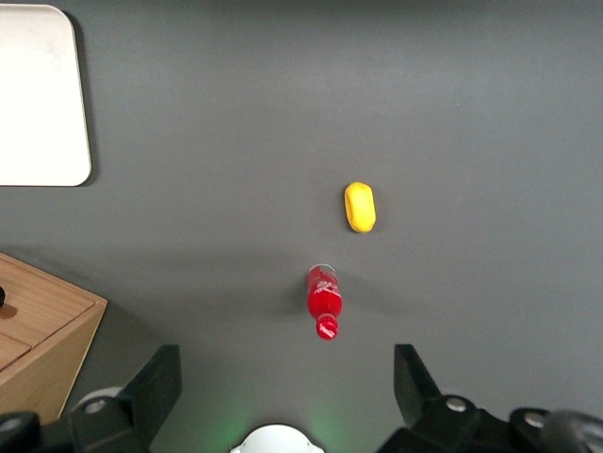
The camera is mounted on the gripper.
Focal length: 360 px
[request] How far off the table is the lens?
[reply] The camera is at 60.8 cm.
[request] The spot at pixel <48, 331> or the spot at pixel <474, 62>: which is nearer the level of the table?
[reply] The spot at pixel <474, 62> is lower.
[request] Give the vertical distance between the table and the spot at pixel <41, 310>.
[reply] Its height is 9.5 cm.
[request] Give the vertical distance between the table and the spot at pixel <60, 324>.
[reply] Its height is 10.6 cm.
